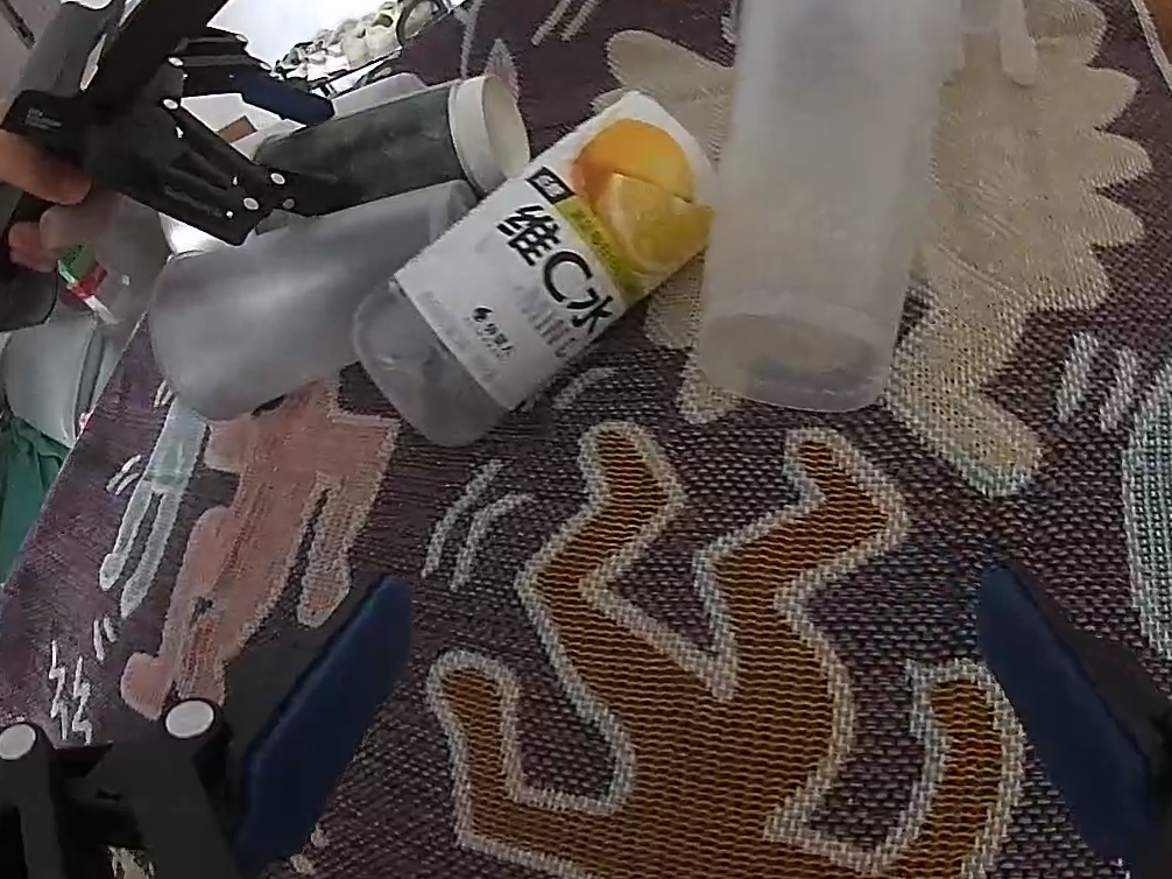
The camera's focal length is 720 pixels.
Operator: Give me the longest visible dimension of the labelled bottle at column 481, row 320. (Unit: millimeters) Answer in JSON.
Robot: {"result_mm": 130}
